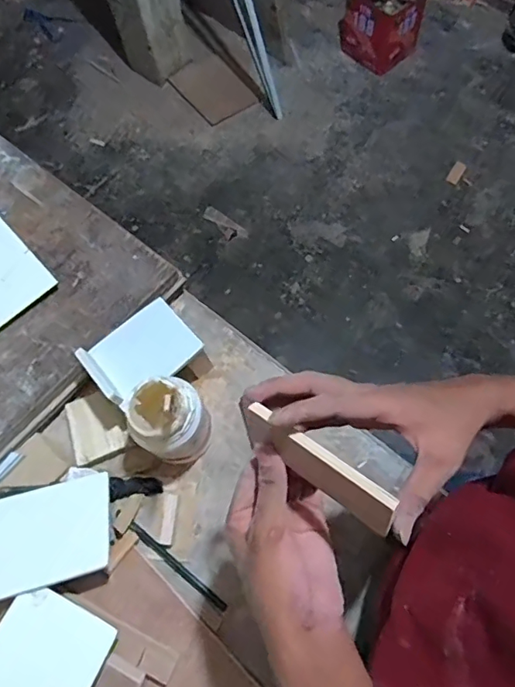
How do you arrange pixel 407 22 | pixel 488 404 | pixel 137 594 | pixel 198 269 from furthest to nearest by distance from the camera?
1. pixel 407 22
2. pixel 198 269
3. pixel 137 594
4. pixel 488 404

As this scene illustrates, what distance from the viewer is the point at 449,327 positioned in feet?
5.046

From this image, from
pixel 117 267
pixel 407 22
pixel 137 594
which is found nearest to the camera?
pixel 137 594

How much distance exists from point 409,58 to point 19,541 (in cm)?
213.3

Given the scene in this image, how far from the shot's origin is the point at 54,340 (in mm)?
633

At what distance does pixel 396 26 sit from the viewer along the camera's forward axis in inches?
71.12

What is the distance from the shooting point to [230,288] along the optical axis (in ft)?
5.260

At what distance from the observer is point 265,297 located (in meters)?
1.589

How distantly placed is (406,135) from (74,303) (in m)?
1.590

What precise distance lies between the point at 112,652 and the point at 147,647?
3.4cm

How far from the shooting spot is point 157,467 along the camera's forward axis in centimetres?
61.5

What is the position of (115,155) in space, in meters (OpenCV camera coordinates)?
(-0.537, -0.726, 1.858)

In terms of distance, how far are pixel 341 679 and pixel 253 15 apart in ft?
5.900

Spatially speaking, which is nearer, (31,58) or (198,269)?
(198,269)

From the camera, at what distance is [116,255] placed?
0.665 m

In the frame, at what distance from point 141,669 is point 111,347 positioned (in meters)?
0.336

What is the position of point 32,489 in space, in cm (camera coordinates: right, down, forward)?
(-24.6, 15.8, 57.8)

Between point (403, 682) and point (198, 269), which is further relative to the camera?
point (198, 269)

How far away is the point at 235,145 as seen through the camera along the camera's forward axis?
1.820 m

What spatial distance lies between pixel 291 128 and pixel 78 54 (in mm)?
936

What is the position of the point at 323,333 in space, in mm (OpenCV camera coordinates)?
(215, -40, 1553)

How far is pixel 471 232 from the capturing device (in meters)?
1.650

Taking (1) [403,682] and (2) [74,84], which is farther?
(2) [74,84]
